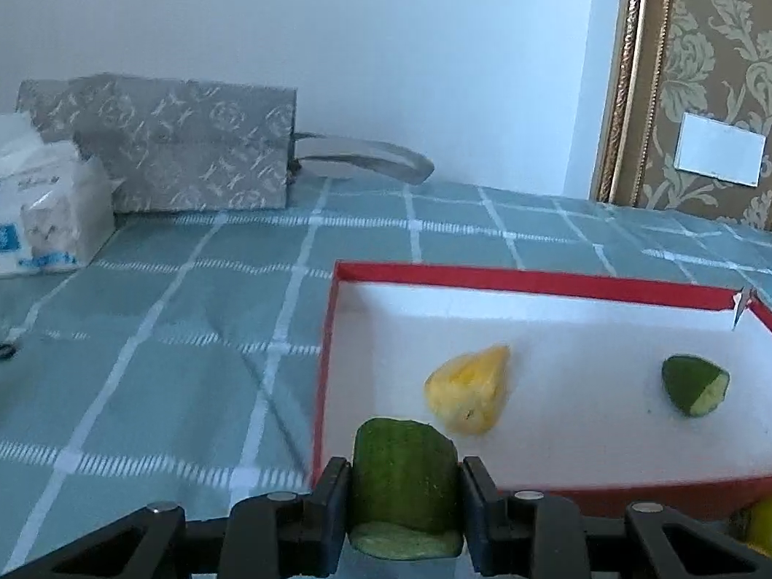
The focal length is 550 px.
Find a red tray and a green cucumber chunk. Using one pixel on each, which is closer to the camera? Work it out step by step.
Red tray: pixel (555, 281), depth ≈ 35.3 cm
Green cucumber chunk: pixel (407, 495), depth ≈ 12.9 cm
Comparison: 12.9 < 35.3
Closer: green cucumber chunk
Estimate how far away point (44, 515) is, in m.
0.18
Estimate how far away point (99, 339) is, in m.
0.29
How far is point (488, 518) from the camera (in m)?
0.10
